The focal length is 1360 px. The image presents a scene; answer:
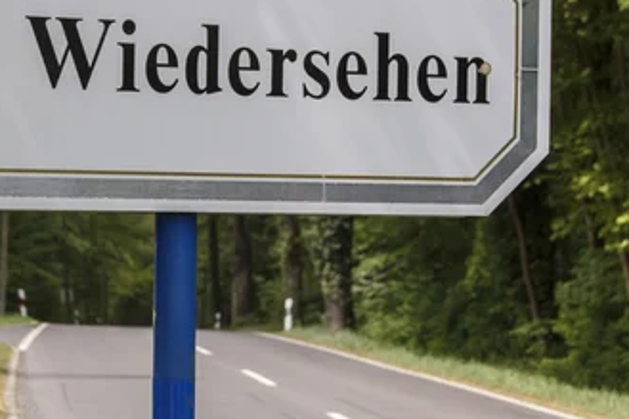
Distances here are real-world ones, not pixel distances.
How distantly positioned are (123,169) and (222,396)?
15691mm

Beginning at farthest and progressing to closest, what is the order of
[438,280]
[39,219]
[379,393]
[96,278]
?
[96,278]
[39,219]
[438,280]
[379,393]

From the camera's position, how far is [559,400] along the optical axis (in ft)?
61.3

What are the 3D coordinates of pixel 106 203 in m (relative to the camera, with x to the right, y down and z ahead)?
(-0.34, -0.01, 2.20)

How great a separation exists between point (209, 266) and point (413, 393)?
137 ft

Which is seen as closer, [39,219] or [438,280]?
[438,280]

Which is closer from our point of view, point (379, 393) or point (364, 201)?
point (364, 201)

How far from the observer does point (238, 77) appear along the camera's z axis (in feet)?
7.46

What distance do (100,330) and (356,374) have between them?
10497 mm

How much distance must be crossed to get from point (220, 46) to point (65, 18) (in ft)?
0.85

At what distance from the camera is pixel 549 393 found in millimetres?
19280

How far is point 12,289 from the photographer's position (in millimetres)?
56455

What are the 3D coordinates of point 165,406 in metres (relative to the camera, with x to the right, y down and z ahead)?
(-0.25, 0.32, 2.23)

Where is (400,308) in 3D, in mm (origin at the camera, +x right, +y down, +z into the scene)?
(2257, 2611, 35728)

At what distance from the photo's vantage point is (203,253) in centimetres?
6512

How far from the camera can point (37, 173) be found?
7.18ft

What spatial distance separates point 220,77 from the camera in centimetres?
227

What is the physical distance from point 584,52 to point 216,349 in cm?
875

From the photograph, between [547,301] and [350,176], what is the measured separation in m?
28.8

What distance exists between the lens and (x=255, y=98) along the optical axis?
89.9 inches

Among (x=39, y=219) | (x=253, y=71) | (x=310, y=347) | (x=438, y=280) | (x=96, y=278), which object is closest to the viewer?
(x=253, y=71)

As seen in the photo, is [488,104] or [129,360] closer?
[488,104]

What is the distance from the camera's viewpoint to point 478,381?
69.5 ft
